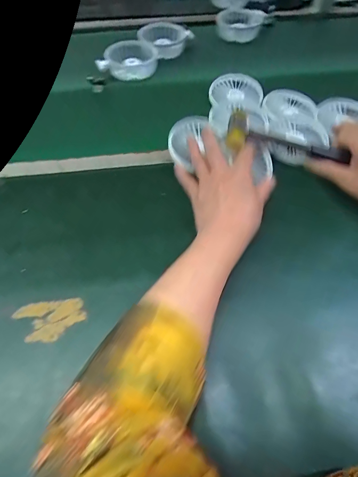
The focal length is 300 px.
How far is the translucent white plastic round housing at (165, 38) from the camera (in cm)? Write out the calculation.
Edges: (137, 36), (194, 36)
Actual span ~ 10.6 cm
Span in the image = 194 - 137 = 57 px
Distance from the camera = focal length * actual span / span in the image = 300 * 10.6 / 57 = 55.8 cm
